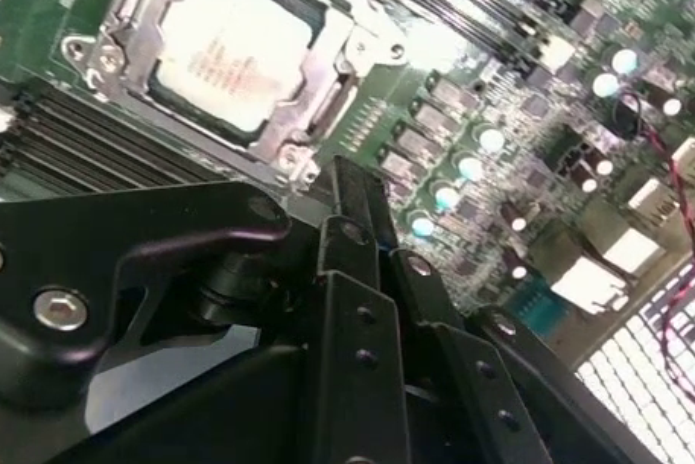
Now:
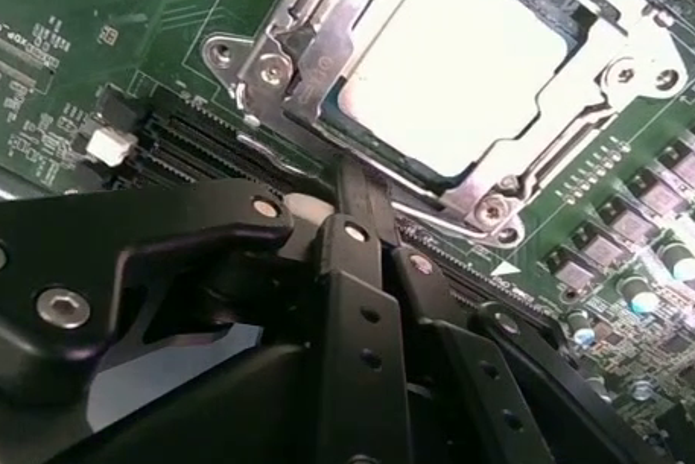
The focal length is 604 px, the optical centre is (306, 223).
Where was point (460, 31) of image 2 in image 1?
[233, 21]
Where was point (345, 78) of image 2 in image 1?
[160, 60]
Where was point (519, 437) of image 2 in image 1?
on the gripper
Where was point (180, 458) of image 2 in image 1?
on the gripper
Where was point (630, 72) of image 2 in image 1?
[361, 45]
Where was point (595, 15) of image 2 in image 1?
[327, 6]
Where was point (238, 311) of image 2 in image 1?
on the gripper
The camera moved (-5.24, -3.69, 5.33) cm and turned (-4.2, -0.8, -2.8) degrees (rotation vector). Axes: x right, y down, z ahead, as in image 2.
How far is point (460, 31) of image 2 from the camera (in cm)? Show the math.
Same point in image 1: (233, 21)
Lens distortion: small
Without the rotation = (233, 21) rotated by (4.2, 0.8, 2.8) degrees = (251, -32)
Shift in x = 251 − 460 = -209 px
Pixels from centre = 251 − 306 = -55 px
Depth = (focal length × move right − pixels from centre × move ahead) / shift = (604 × (-5.24) − (-55) × 5.33) / (-209) = (-3164.96 − (-293.15)) / (-209) = -2871.81 / (-209) = 13.7 cm
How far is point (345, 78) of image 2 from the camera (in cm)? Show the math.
Same point in image 1: (160, 60)
Lens distortion: small
Without the rotation = (160, 60) rotated by (4.2, 0.8, 2.8) degrees = (175, 5)
Shift in x = 175 − 345 = -170 px
Pixels from centre = 175 − 306 = -131 px
Depth = (focal length × move right − pixels from centre × move ahead) / shift = (604 × (-5.24) − (-131) × 5.33) / (-170) = (-3164.96 − (-698.23)) / (-170) = -2466.73 / (-170) = 14.5 cm
